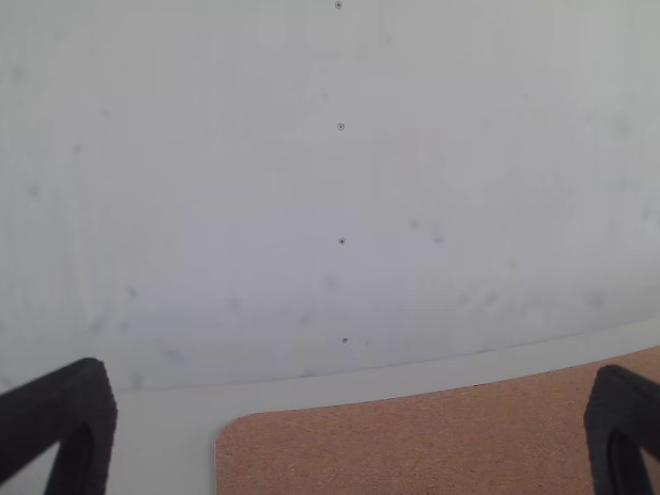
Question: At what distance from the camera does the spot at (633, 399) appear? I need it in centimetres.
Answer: The camera is 7.4 cm from the spot at (633, 399).

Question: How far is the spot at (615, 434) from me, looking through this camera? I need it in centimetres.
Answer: 7.9 cm, roughly.

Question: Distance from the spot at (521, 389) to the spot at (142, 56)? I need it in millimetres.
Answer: About 541 mm apart.

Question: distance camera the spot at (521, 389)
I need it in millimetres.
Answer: Estimated at 466 mm.

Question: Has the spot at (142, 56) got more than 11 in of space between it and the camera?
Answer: Yep

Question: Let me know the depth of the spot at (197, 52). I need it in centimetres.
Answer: The depth is 63.4 cm.

